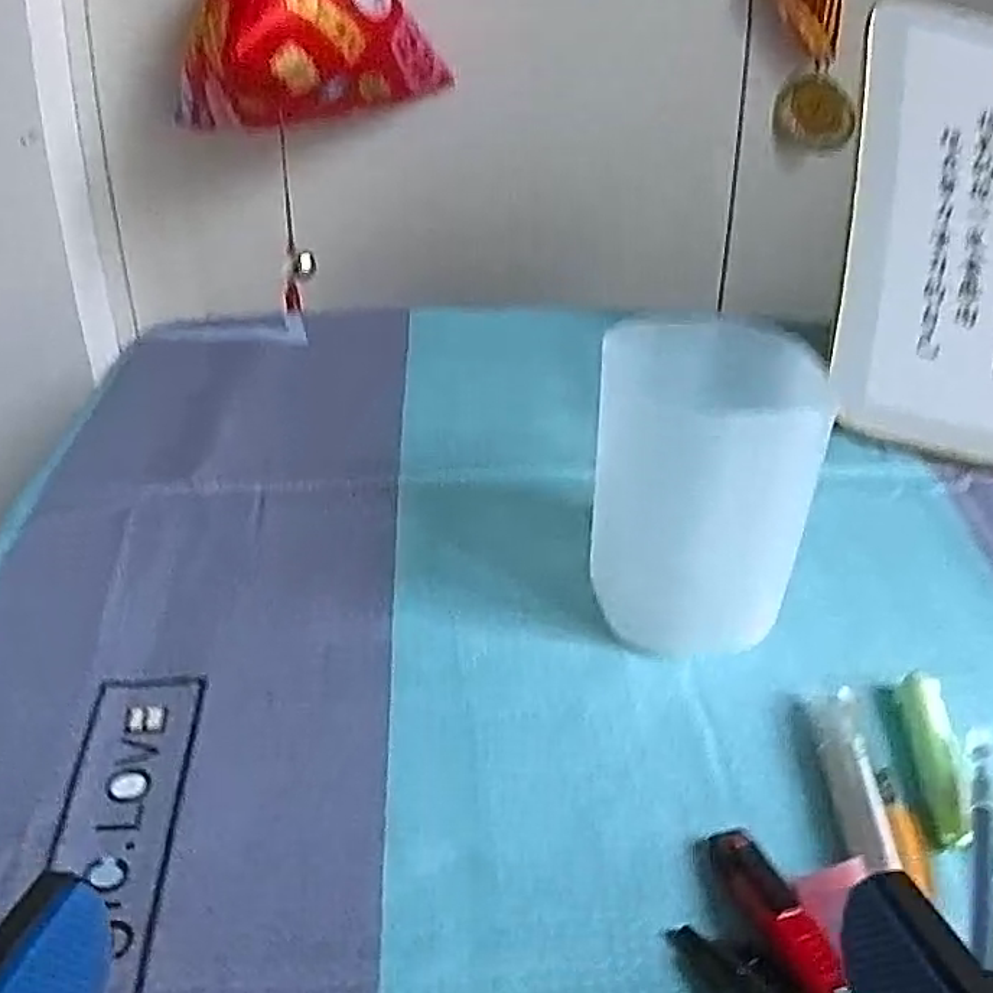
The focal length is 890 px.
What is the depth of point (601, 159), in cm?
62.2
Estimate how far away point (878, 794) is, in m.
0.238
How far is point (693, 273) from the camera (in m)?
0.687
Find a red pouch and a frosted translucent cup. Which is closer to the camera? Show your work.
Red pouch: at (303, 19), depth ~ 43.7 cm
Frosted translucent cup: at (702, 484), depth ~ 24.8 cm
Depths: 24.8 < 43.7
Closer: frosted translucent cup
